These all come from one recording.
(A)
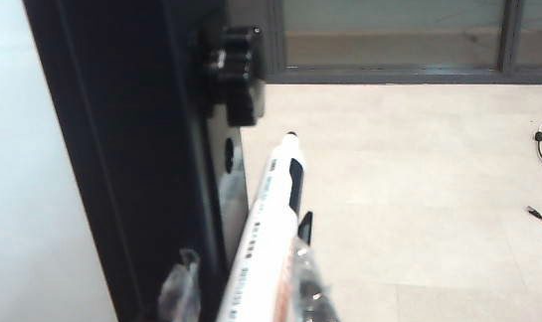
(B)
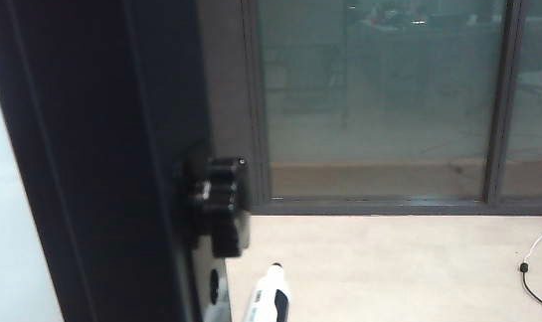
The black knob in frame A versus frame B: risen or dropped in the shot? Risen.
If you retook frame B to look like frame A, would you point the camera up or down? Down.
